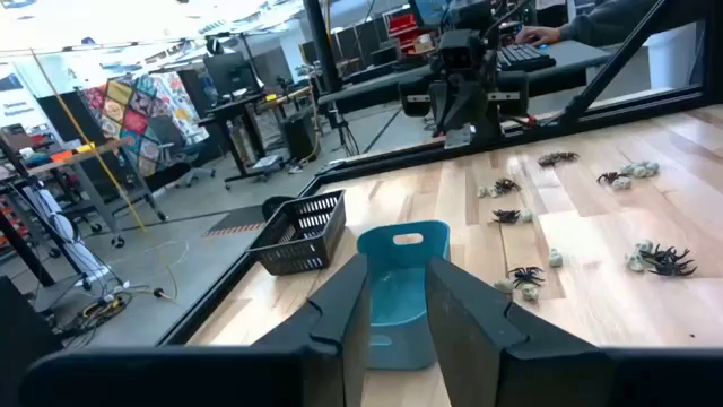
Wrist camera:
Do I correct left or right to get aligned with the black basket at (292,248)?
I'd say left.
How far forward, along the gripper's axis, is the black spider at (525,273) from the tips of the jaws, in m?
Looks like 0.214 m.
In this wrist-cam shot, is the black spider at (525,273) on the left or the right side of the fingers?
From what I can see, right.
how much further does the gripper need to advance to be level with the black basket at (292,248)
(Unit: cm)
The black basket at (292,248) is 32.0 cm ahead.
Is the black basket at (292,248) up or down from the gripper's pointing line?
You'd move down.
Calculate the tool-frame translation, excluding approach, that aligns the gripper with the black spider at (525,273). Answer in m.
Go 0.145 m to the right and 0.125 m down.
